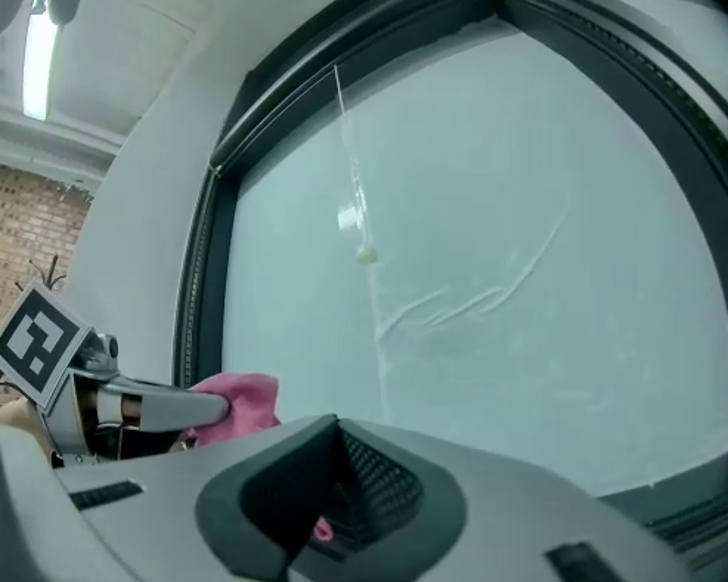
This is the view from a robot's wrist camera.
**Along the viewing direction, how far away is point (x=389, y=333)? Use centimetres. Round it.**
25 centimetres or so.

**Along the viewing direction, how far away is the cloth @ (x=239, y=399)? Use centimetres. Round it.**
17 centimetres or so.

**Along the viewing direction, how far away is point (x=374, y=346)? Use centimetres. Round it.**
25 centimetres or so.

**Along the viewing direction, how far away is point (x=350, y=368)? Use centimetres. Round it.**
26 centimetres or so.

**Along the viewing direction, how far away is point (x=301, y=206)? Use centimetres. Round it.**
39 centimetres or so.

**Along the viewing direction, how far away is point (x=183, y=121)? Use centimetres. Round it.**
54 centimetres or so.

